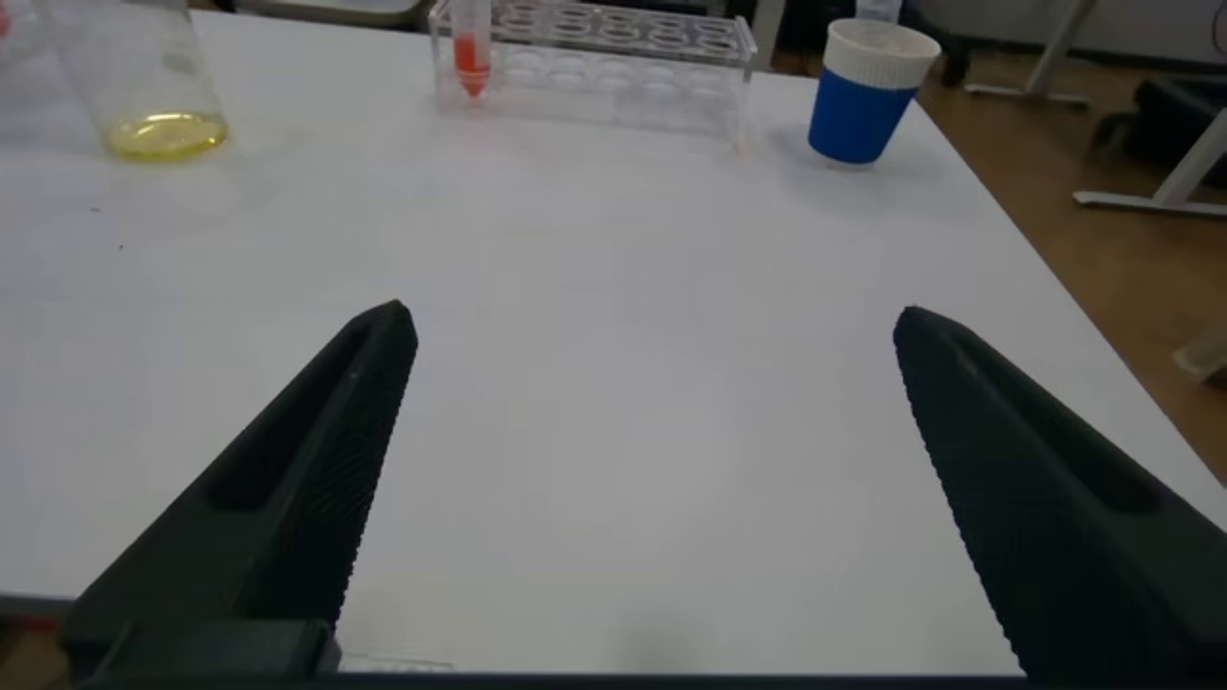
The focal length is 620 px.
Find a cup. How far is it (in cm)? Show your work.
Position in the image: (879, 56)
Edge pixels: (820, 84), (908, 101)
Size in the image = √((908 - 820)² + (101 - 84)²) = 90 px
Physical size ≈ 6.3 cm
Depth = focal length · physical size / size in the image = 620 · 6.3 / 90 = 43.4 cm
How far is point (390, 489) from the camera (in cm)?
25.1
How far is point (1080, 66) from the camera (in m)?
3.15
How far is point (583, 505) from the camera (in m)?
0.26
